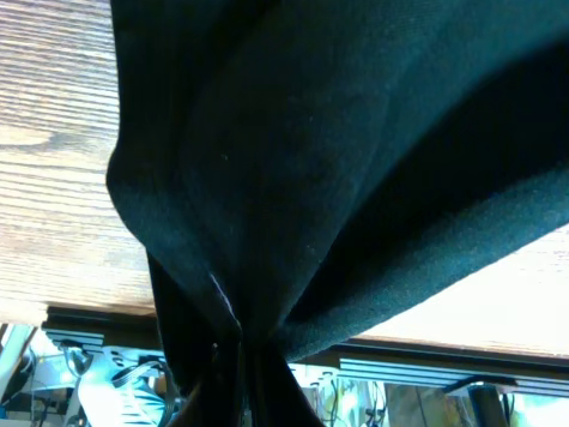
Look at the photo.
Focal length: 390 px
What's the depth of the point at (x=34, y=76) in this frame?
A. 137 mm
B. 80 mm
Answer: A. 137 mm
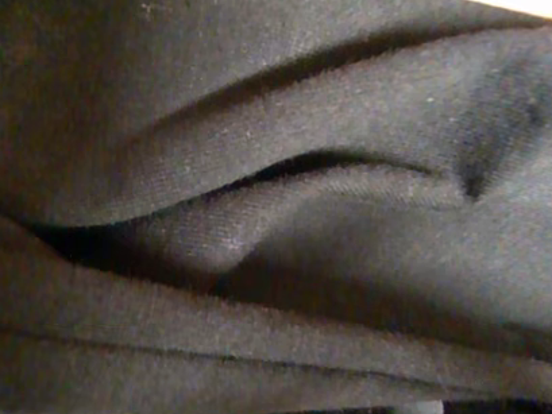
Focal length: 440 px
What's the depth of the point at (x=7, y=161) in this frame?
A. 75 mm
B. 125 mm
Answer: A. 75 mm
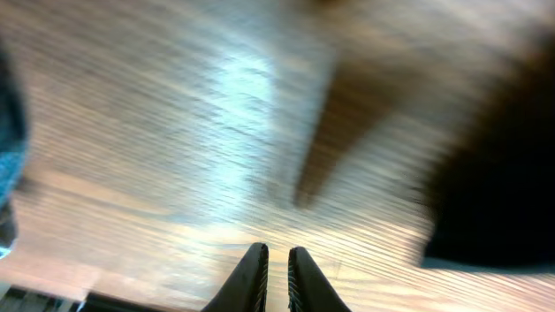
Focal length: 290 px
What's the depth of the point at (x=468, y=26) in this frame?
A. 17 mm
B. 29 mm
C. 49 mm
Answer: C. 49 mm
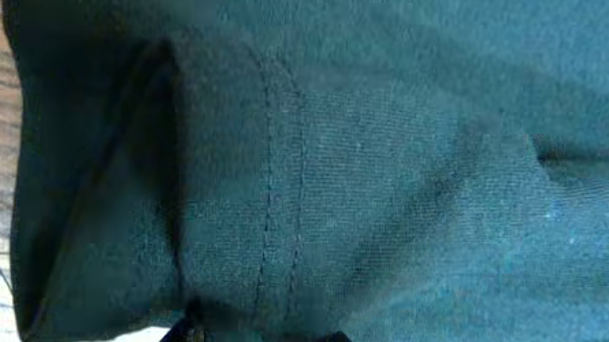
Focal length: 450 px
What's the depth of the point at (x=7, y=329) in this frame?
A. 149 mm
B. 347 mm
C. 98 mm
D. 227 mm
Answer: C. 98 mm
